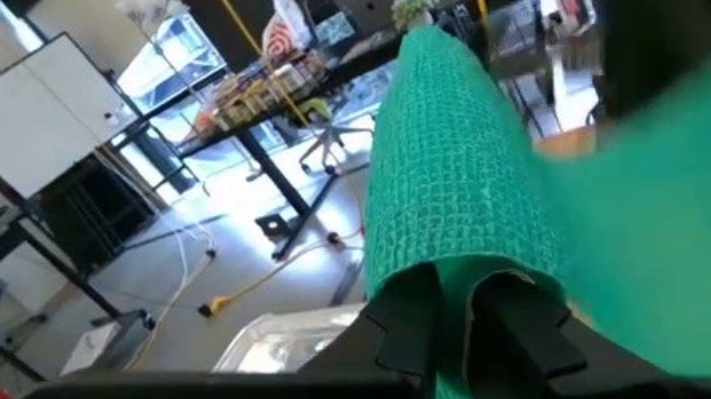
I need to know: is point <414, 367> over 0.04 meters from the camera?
Yes.
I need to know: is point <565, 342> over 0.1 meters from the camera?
No.
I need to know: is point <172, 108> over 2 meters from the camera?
Yes.
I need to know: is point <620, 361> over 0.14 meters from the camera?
No.
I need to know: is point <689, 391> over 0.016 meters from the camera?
Yes.
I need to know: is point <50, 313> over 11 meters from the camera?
No.
